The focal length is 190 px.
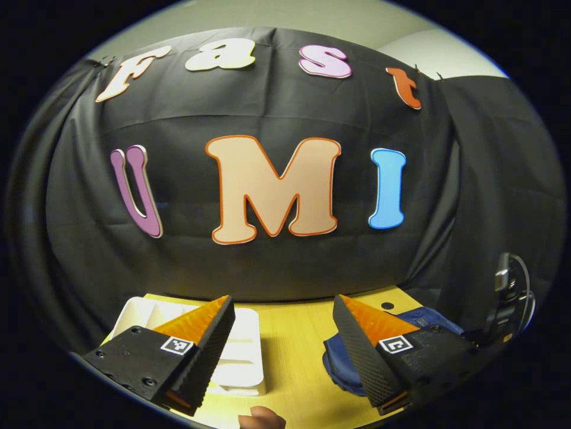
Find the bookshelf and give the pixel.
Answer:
[246, 351]

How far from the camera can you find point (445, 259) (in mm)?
465

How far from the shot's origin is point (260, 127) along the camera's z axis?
1.128 feet

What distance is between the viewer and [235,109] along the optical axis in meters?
0.325

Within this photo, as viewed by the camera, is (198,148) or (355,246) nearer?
(198,148)

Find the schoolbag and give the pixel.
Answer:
[341, 360]

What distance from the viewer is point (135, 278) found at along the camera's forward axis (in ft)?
1.501

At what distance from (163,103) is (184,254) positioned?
422mm

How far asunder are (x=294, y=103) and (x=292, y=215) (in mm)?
274

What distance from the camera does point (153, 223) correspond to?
15.18 inches

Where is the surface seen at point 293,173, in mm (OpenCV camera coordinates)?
(16, -94, 374)

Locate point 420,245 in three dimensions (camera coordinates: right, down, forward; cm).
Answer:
(42.2, 10.6, 48.2)

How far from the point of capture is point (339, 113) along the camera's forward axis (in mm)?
352

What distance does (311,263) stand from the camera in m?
0.452

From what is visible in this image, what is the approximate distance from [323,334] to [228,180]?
0.477 m

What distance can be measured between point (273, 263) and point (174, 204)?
280 mm

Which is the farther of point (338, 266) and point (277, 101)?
point (338, 266)

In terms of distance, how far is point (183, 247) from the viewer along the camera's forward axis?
16.56 inches
